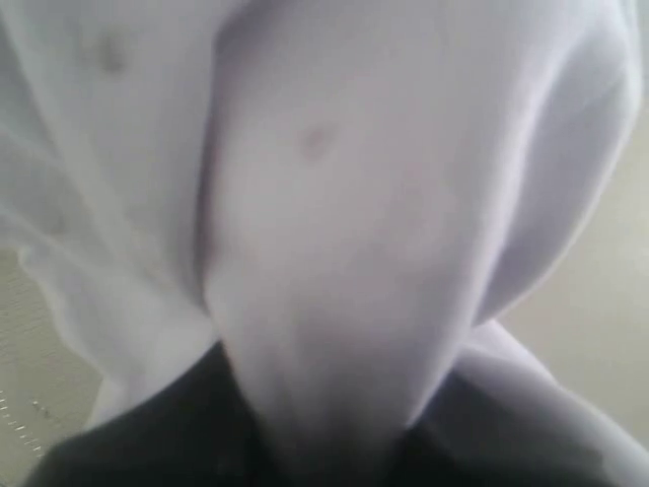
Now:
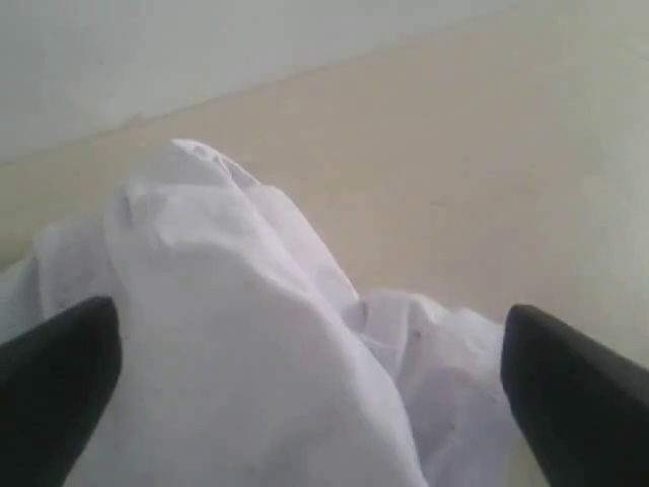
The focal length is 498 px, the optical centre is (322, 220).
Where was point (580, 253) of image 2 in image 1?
[628, 298]
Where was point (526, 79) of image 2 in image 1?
[641, 135]
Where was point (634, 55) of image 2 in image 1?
out of view
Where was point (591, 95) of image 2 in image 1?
out of view
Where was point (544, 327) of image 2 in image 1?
on the gripper
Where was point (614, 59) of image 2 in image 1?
out of view
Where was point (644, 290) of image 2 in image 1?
out of view
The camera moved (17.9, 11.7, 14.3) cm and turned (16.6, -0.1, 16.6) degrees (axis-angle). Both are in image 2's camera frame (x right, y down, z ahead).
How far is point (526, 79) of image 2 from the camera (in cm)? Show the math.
In image 1: (641, 135)
Lens distortion: small
Without the rotation = (641, 135) rotated by (-16.6, 0.1, -16.6) degrees = (616, 193)
Parallax in y = 193 - 79 = 114 px
Pixels from centre = 193 - 220 = -27 px
Depth = (focal length · move down - pixels from centre · move ahead) / parallax = (498 · 11.7 - (-27) · 14.3) / 114 = (5826.6 - (-386.1)) / 114 = 6212.7 / 114 = 54.5 cm
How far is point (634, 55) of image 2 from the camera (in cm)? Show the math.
In image 1: out of view, so can't triangulate
Depth by eye ≈ 58.7 cm
